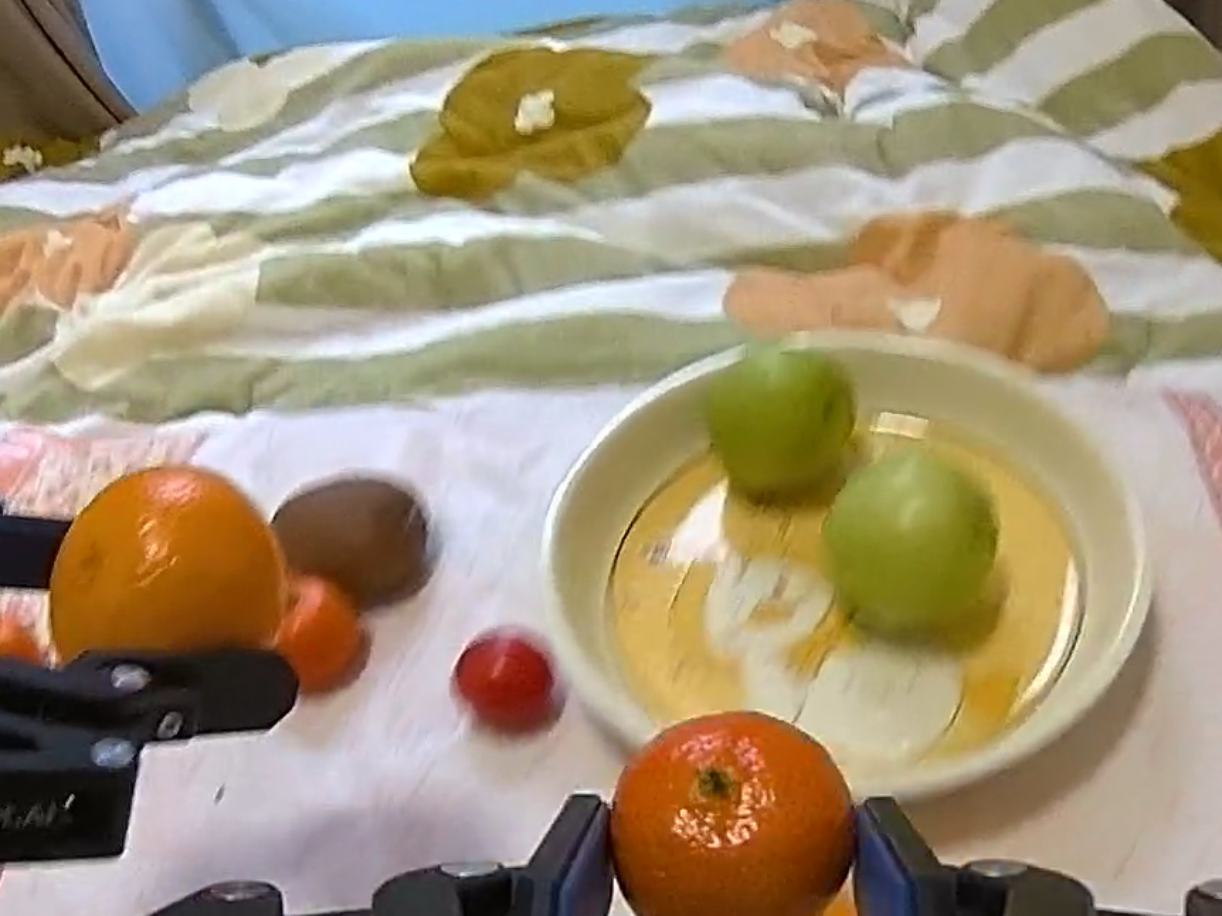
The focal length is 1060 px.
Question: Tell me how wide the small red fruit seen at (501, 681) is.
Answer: Around 4 centimetres

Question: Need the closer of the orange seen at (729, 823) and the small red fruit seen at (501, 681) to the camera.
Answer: The orange

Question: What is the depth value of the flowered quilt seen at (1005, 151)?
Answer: Around 84 centimetres

